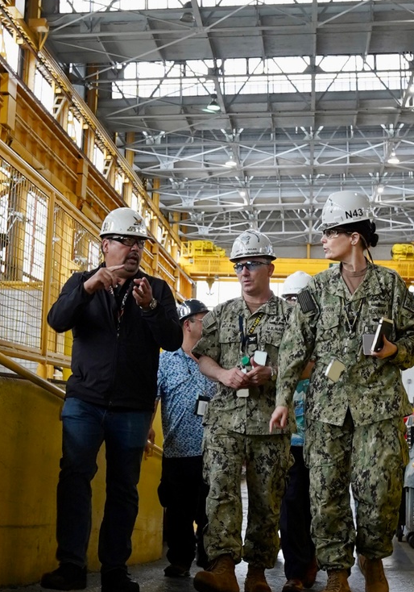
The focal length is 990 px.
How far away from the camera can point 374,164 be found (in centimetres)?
2779

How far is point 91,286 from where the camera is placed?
5.02m

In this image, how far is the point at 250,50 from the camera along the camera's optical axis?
2112cm

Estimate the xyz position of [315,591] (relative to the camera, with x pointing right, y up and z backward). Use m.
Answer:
(0.65, -1.77, -6.00)

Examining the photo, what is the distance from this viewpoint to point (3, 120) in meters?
17.9

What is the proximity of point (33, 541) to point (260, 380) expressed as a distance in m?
1.54

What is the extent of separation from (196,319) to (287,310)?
140 cm

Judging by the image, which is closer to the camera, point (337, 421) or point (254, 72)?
point (337, 421)

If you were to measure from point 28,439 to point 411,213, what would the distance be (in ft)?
102

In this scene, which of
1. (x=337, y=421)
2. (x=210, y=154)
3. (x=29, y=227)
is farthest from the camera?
(x=210, y=154)

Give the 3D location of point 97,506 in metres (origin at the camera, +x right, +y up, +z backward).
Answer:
(-0.71, -1.36, -6.50)

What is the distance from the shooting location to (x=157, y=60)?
21.9 meters

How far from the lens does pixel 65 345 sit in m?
7.19

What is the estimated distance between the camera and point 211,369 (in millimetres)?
5408

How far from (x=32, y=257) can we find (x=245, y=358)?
1.91 metres

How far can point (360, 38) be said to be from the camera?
2057 cm

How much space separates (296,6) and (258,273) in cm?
1447

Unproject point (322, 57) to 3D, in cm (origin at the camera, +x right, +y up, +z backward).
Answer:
(267, 549, -2267)

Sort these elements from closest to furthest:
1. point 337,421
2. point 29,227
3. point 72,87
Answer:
1. point 337,421
2. point 29,227
3. point 72,87

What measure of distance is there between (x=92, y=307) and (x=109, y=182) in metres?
21.8

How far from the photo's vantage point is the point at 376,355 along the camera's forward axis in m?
4.88

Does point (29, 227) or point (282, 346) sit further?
point (29, 227)

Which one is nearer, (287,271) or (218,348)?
(218,348)
